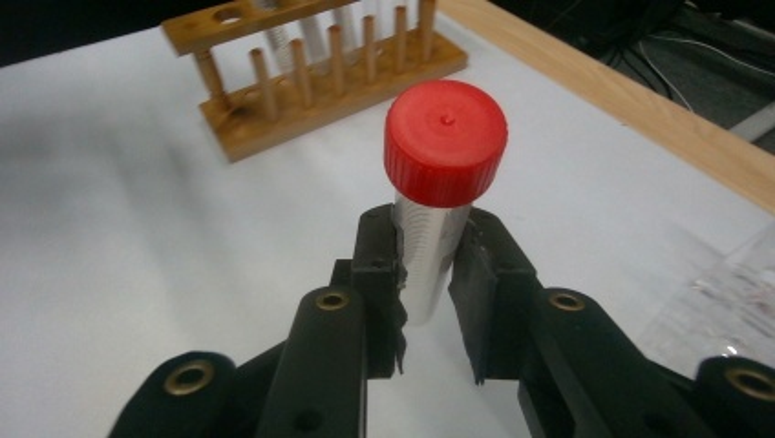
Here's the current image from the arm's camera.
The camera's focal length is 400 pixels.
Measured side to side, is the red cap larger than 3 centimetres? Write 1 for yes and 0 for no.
0
